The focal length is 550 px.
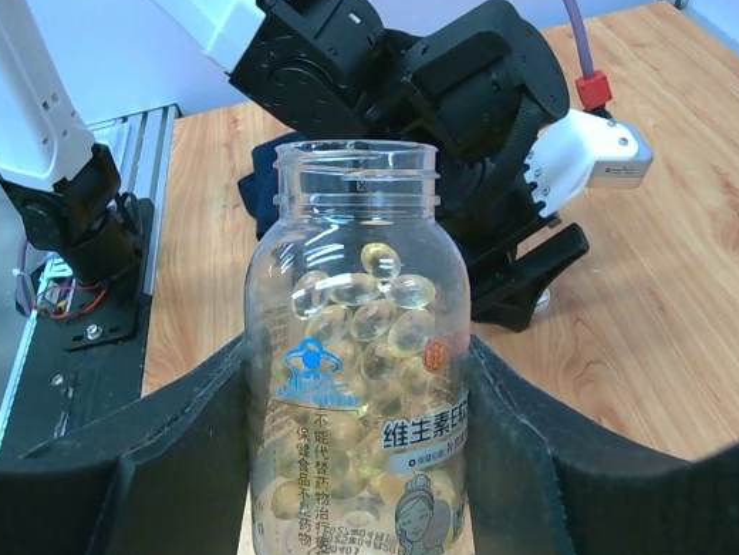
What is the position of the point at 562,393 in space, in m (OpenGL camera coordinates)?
(0.145, -0.087, -0.412)

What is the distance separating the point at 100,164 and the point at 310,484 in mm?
470

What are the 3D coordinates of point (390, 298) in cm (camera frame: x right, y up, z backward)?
(0.4, -0.4, -10.3)

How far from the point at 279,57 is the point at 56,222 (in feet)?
0.985

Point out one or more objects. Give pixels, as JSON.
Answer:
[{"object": "clear bottle", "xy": [358, 392]}]

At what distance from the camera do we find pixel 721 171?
0.529 meters

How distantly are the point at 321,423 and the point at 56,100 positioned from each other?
1.411 feet

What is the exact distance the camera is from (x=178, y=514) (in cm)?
8.6

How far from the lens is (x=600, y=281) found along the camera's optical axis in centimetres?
47.1

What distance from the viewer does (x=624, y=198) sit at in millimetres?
527

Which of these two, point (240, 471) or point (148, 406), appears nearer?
point (148, 406)

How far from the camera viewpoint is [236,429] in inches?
4.62

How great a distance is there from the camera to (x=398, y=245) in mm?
106

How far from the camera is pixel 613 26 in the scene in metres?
0.733

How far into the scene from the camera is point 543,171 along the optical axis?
0.358m

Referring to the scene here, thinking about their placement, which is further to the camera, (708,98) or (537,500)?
(708,98)

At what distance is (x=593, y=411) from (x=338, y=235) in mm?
355
